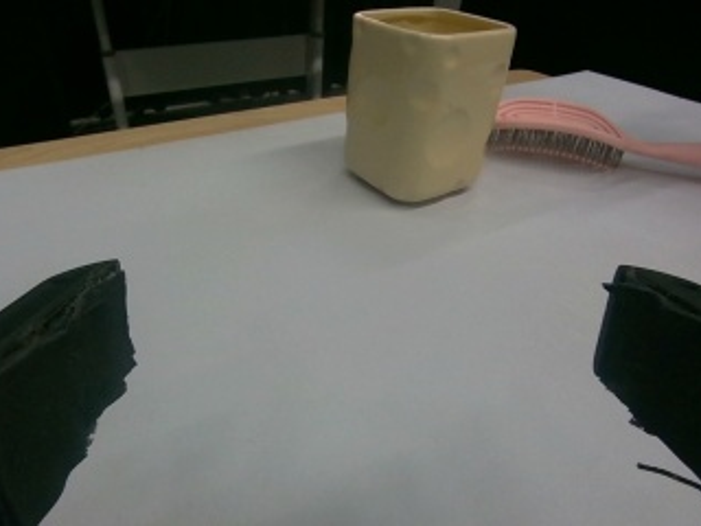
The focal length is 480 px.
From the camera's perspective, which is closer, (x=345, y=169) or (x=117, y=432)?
(x=117, y=432)

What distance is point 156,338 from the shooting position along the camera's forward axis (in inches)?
8.59

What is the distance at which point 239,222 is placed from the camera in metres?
0.303

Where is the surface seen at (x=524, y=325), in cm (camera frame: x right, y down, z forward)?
(8.8, 3.2, 24.7)

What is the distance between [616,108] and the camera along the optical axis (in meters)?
0.541

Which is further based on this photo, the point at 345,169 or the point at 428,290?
the point at 345,169

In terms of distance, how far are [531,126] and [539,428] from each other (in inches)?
10.84

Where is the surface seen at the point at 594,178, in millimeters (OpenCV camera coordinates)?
(196, -68, 397)

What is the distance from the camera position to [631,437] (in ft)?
0.655

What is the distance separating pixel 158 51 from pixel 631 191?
1596 mm

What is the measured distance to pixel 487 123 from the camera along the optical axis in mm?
325

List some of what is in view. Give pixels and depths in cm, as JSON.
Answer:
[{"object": "pale yellow squarish cup", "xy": [428, 99], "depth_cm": 28.6}]

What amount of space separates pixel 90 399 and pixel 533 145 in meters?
0.413

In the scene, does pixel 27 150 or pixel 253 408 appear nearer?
pixel 253 408

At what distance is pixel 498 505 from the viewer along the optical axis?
6.74 inches

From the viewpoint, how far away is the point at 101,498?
0.158 m

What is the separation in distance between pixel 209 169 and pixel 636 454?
313 mm

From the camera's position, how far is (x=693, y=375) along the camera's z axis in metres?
0.071
